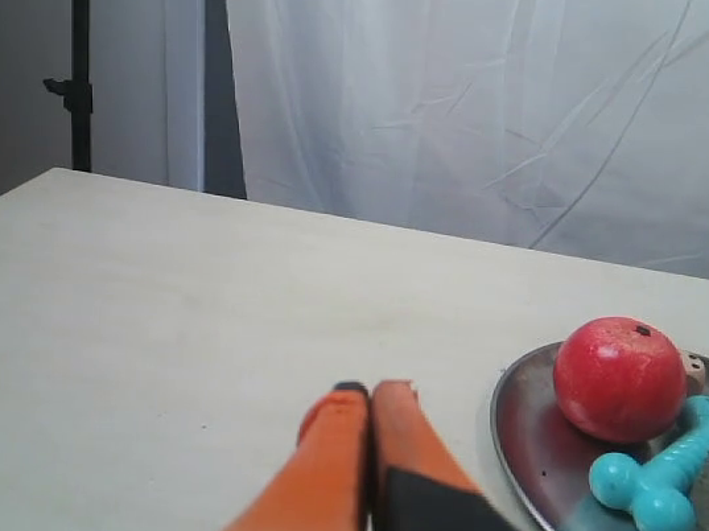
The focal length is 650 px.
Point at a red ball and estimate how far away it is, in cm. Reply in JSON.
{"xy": [619, 373], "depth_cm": 41.1}
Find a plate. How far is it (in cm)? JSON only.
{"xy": [545, 455], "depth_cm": 41.8}
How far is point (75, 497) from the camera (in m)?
0.347
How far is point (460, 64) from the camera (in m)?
0.795
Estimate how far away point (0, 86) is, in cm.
99.2
